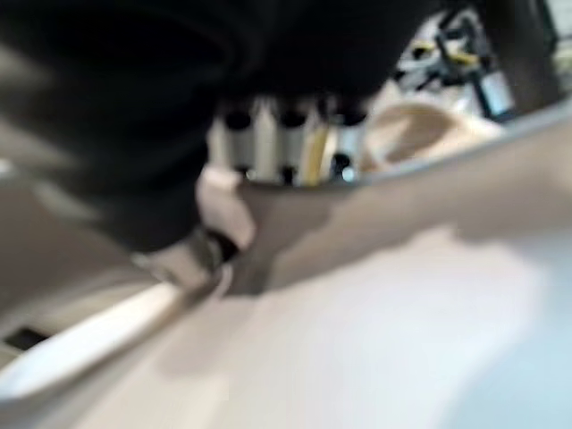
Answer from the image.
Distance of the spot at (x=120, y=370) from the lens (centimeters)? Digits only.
11.0

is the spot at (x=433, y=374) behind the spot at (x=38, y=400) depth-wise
No

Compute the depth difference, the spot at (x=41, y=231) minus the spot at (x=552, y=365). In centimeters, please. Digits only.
4.1

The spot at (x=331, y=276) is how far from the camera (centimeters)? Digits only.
11.0

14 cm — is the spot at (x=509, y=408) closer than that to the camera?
Yes

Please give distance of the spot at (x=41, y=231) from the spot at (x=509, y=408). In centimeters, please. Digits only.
16.4

